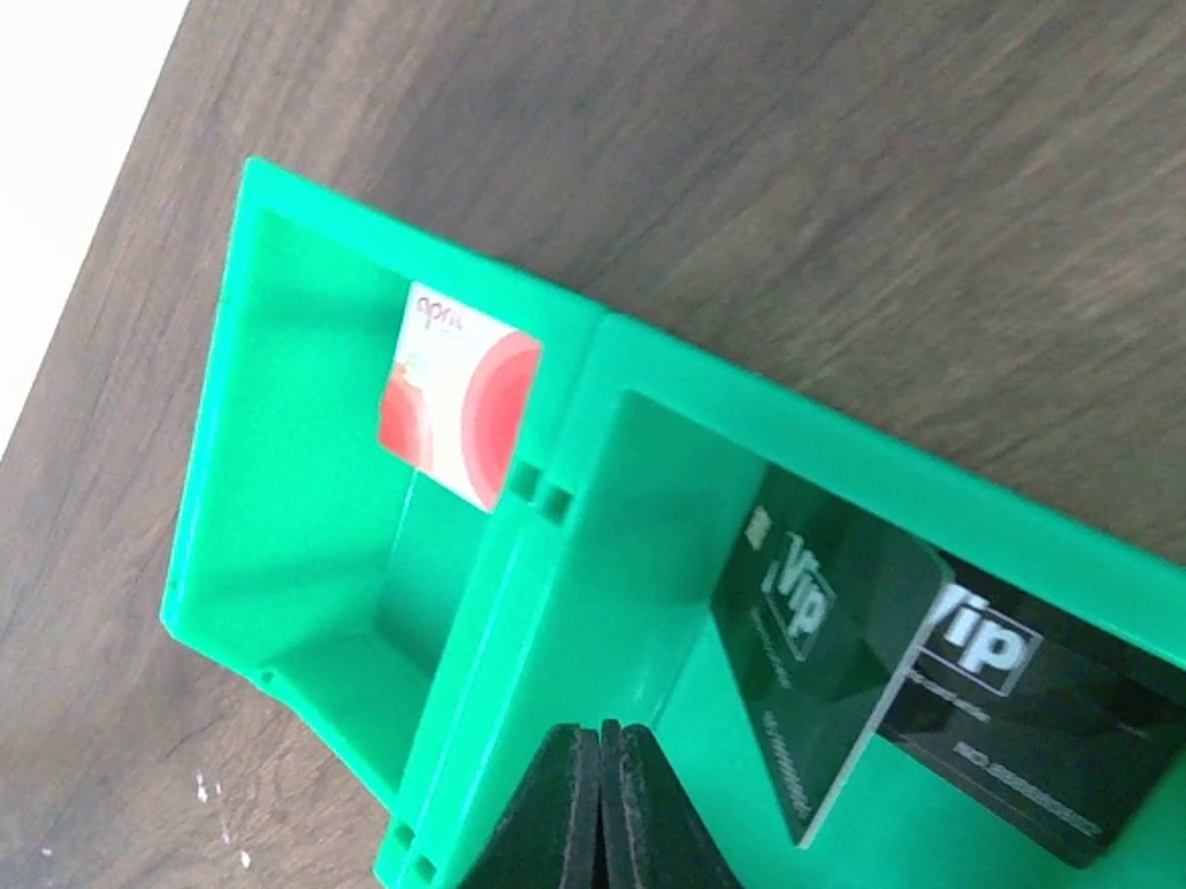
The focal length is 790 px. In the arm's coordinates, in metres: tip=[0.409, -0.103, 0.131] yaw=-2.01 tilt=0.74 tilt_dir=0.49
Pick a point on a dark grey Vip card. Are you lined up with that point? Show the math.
Dark grey Vip card: pixel (822, 596)
Spot straight below the gripper: (801, 665)
Offset right in the image ≈ 0.002 m
Offset up in the image ≈ 0.012 m
Image right, in the arm's axes = (cos(yaw), sin(yaw)) = (cos(-2.01), sin(-2.01)) = (-0.425, -0.905)
Image up, in the arm's axes = (-sin(yaw), cos(yaw)) = (0.905, -0.425)
Move = offset right · image right + offset up · image up = 0.002 · (-0.425, -0.905) + 0.012 · (0.905, -0.425) = (0.010, -0.007) m
Target = tip + move = (0.409, -0.103) + (0.010, -0.007) = (0.419, -0.110) m
Distance to move = √(0.010² + (-0.007)²) = 0.012 m
Lined up (within 0.02 m)? 0.012 < 0.02, so yes
